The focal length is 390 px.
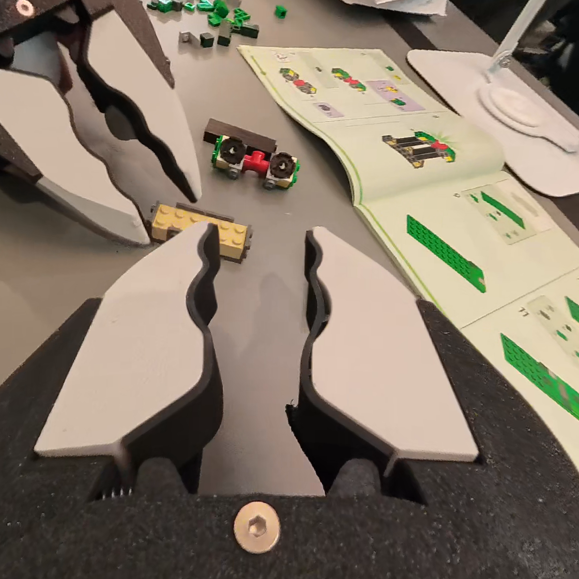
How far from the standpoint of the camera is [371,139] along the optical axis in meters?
0.289

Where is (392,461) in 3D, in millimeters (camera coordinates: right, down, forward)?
(16, 27, 66)

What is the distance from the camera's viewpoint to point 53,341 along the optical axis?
0.258 ft

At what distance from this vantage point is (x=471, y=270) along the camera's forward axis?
0.270 m

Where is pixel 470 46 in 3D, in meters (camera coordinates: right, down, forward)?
(0.234, -0.320, 0.503)

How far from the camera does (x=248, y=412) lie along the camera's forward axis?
17.5cm

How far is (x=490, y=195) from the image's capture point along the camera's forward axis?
325 mm

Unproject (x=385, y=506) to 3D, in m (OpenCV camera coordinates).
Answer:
(0.012, 0.028, 0.055)

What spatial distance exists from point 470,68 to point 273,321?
433mm

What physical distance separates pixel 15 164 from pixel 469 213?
29.1 centimetres

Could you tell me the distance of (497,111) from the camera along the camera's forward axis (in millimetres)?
402

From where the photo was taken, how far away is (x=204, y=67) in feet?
0.973

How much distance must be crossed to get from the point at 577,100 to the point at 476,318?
1.941 metres

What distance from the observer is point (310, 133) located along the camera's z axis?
0.296 m

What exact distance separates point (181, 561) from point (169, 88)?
0.621 ft

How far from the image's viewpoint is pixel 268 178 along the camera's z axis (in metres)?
0.235
